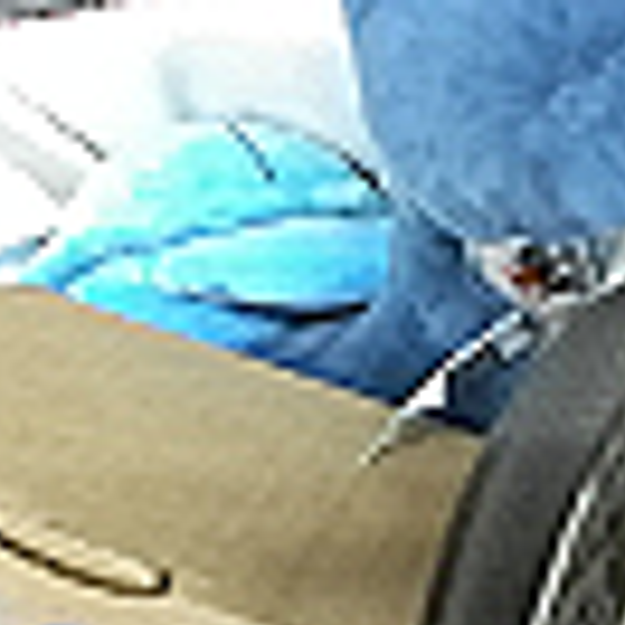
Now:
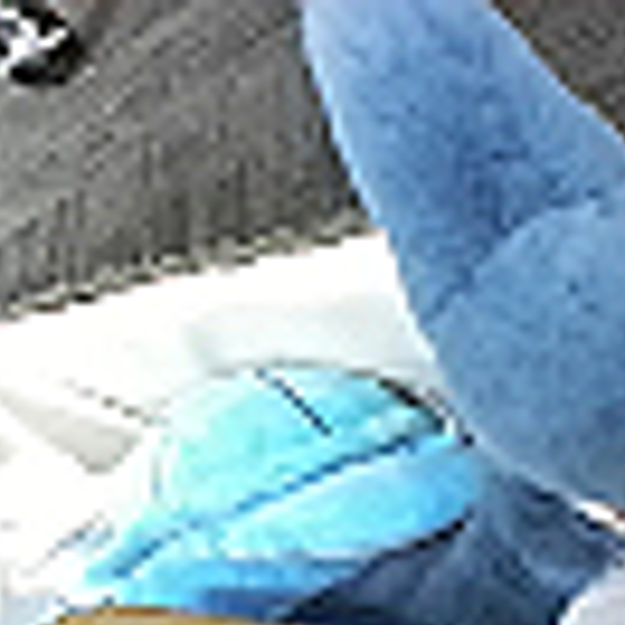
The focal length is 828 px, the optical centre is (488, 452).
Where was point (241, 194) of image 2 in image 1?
hidden
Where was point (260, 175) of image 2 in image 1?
hidden
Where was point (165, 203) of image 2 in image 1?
hidden
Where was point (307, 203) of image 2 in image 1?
hidden
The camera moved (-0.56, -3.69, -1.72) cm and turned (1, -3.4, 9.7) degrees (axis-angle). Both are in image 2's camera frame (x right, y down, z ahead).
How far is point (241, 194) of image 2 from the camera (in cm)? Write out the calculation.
Same point in image 1: hidden, so can't triangulate
Estimated depth ≈ 57.9 cm
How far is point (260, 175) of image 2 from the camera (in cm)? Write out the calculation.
Same point in image 1: hidden, so can't triangulate
Estimated depth ≈ 57.0 cm
